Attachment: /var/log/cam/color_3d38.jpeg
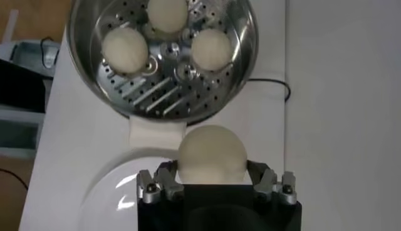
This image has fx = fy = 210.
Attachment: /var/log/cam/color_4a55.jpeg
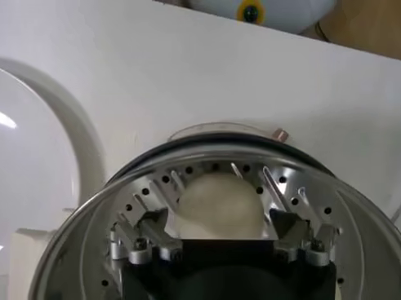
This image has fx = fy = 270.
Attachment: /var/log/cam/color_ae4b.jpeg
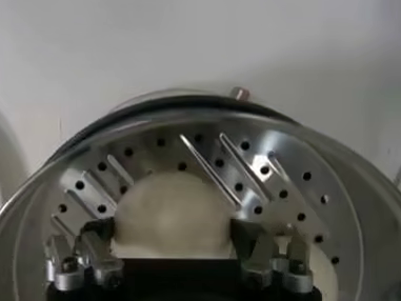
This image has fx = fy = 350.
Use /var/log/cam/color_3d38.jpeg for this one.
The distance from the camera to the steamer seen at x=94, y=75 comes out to 36.0 cm.
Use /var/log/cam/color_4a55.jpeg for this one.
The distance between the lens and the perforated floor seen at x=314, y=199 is 26.5 cm.
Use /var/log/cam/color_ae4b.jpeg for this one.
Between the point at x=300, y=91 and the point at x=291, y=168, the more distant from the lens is the point at x=300, y=91.
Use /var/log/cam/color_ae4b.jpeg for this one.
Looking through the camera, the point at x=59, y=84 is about 36.5 cm away.
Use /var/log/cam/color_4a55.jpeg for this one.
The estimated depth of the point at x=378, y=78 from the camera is 36.1 cm.
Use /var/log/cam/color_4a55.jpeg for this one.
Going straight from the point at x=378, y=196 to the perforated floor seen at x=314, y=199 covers 20.4 cm.
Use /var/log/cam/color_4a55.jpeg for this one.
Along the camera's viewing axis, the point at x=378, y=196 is 39.5 cm out.
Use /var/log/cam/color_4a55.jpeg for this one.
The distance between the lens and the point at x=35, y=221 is 41.3 cm.
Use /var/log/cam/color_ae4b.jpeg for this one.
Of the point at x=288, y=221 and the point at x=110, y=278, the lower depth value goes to the point at x=110, y=278.
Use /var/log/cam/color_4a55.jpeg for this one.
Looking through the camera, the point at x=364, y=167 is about 38.7 cm away.
